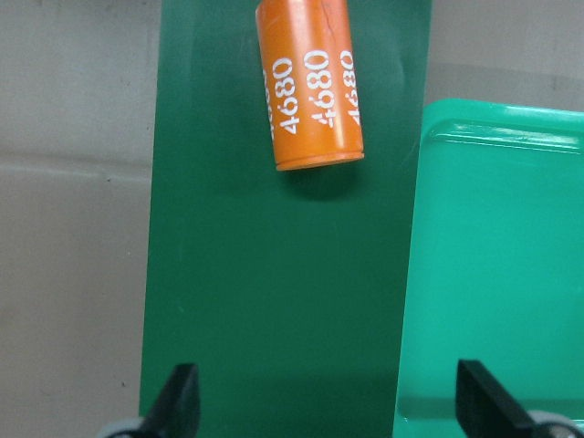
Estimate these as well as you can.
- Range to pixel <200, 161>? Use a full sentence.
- The distance between the lens and pixel <200, 161> is 0.228 meters.
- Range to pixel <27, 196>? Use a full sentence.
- The distance between the lens and pixel <27, 196> is 0.289 meters.
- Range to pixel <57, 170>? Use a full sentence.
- The distance between the lens and pixel <57, 170> is 0.290 meters.
